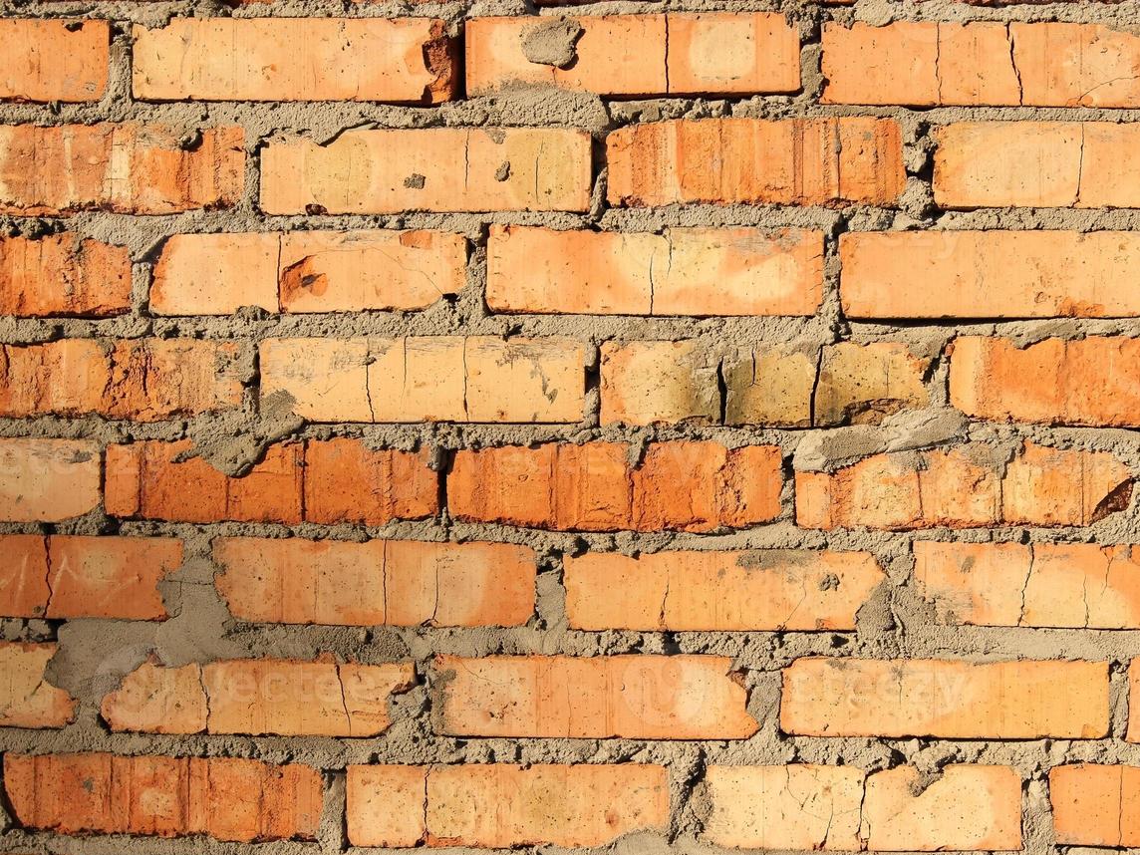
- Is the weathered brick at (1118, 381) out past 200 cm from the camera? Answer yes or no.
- no
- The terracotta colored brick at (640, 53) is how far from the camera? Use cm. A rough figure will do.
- Its depth is about 112 cm.
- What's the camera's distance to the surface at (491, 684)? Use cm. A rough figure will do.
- I'd estimate 112 cm.
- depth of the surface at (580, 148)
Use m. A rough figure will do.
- Roughly 1.12 m from the viewpoint.
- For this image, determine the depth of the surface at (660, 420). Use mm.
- Estimated at 1116 mm.
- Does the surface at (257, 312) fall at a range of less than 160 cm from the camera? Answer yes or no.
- yes
